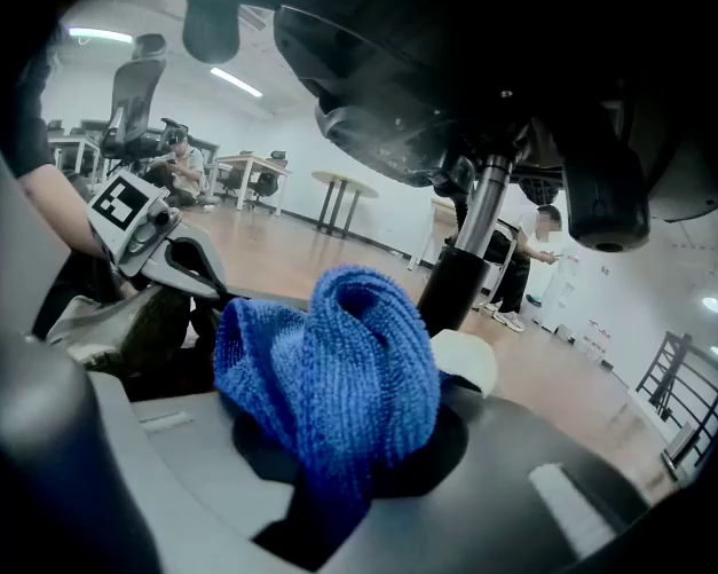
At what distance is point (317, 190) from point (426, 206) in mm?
1832

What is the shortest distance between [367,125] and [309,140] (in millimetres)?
3584

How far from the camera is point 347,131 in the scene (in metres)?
0.193

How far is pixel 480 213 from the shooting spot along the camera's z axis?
0.130 m

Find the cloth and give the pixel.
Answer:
[334, 362]

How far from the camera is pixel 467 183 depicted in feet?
0.532

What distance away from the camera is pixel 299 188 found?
2.768 metres

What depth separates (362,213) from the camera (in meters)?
2.649

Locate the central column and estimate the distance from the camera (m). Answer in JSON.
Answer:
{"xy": [472, 251], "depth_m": 0.136}

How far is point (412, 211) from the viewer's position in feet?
8.127

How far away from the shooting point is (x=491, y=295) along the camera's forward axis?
105.9cm

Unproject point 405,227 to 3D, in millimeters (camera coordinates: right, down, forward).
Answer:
(729, -917, 2549)

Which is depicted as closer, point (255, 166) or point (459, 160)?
point (459, 160)

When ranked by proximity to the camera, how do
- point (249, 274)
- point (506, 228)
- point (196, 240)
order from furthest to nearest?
point (506, 228) > point (249, 274) > point (196, 240)

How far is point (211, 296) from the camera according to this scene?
168mm

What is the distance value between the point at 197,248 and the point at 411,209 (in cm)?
277.4

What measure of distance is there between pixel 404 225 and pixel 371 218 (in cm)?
53.4

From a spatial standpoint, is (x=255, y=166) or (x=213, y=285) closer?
(x=213, y=285)

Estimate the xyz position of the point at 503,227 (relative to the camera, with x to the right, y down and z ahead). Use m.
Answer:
(0.967, -0.388, 0.932)
